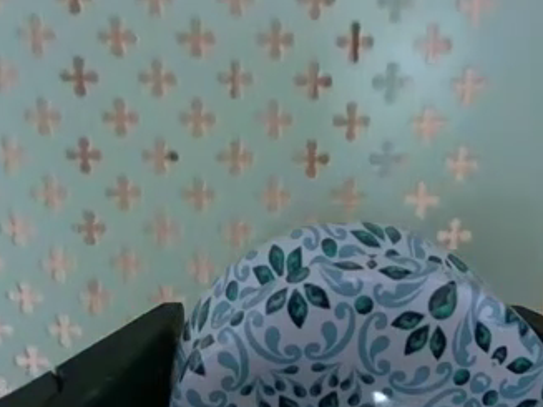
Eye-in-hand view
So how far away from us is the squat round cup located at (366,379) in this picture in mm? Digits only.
74
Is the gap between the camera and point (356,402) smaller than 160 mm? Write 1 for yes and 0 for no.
1
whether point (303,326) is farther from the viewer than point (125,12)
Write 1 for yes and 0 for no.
0
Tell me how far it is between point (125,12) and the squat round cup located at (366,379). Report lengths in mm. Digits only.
93
